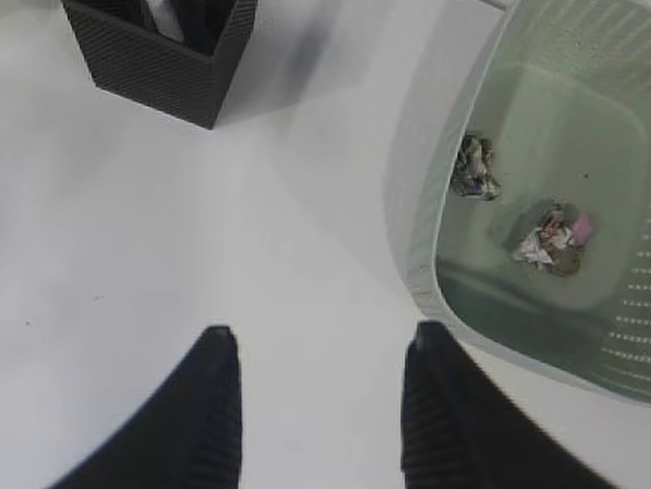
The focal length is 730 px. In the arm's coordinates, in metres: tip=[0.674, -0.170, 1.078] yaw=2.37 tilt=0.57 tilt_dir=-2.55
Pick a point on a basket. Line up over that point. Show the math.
Basket: at (626, 113)
Spot straight below the gripper: (239, 305)
Error right in the picture ≈ 0.241 m
Error up in the picture ≈ 0.118 m
Picture right, in the arm's axes = (cos(yaw), sin(yaw)) = (cos(2.37), sin(2.37)) = (-0.717, 0.697)
Picture up, in the arm's axes = (-sin(yaw), cos(yaw)) = (-0.697, -0.717)
Move = error right · picture right + error up · picture up = 0.241 · (-0.717, 0.697) + 0.118 · (-0.697, -0.717) = (-0.255, 0.083) m
New position = tip + move = (0.674, -0.170) + (-0.255, 0.083) = (0.419, -0.087) m
Length of the move = √((-0.255)² + 0.083²) = 0.268 m
Lined up to begin with (within 0.02 m)? 0.268 ≥ 0.02, so no
